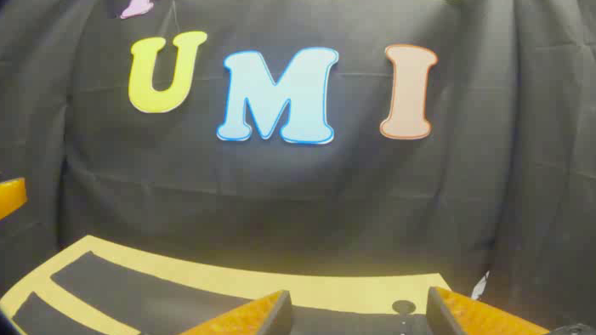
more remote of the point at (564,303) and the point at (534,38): the point at (534,38)
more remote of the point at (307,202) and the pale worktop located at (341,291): the point at (307,202)
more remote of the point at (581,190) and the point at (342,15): the point at (342,15)
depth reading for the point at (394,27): 0.641 meters
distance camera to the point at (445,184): 0.696 meters
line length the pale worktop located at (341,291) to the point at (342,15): 0.840 meters
